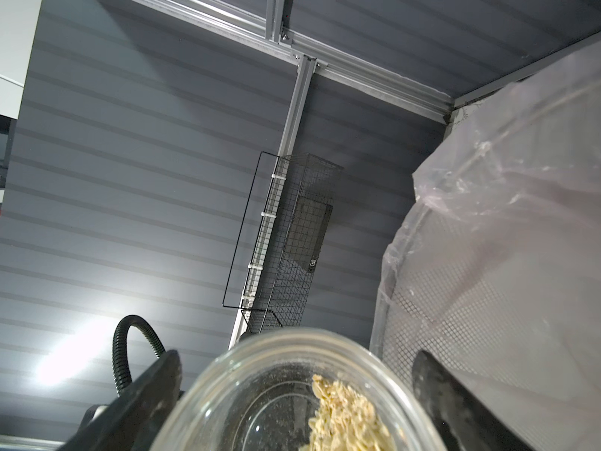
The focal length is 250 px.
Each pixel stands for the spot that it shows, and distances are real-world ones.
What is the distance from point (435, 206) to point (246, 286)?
524 millimetres

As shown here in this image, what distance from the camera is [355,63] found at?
1.922 feet

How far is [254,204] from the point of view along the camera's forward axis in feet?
2.020

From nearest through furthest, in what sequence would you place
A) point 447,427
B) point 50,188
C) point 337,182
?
point 447,427 → point 337,182 → point 50,188

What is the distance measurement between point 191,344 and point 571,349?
673 mm

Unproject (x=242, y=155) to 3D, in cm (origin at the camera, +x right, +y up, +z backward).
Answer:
(-14.0, 15.6, -60.0)

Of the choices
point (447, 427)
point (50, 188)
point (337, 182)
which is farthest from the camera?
point (50, 188)

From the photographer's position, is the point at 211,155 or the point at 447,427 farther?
the point at 211,155

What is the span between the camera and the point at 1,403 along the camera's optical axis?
57.6 cm

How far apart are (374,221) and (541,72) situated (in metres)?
0.572

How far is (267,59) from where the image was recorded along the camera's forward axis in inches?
23.04

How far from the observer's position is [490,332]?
0.676 feet

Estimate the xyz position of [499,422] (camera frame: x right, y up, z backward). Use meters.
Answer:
(0.049, -0.045, -0.063)

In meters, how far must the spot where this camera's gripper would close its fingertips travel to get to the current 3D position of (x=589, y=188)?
0.138

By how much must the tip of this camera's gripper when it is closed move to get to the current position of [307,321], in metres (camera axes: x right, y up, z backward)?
(0.018, -0.189, -0.581)

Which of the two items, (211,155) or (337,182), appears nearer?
(337,182)

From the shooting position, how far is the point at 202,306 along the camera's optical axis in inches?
24.54

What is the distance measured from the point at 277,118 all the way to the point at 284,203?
190 mm

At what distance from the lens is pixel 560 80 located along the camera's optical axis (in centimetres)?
10.6

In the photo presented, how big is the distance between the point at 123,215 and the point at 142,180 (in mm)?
87

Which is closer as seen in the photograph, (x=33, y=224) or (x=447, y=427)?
(x=447, y=427)

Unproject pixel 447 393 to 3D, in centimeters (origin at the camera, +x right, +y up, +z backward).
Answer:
(4.3, -4.6, -7.5)

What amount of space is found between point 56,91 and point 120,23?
0.633 ft

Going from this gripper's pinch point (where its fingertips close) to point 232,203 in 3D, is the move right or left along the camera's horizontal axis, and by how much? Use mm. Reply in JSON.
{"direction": "left", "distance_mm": 165}

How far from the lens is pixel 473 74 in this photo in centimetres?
52.5

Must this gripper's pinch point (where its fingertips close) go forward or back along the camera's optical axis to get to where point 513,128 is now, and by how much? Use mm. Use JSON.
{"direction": "forward", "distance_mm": 23}

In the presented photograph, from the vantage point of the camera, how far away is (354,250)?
26.61 inches
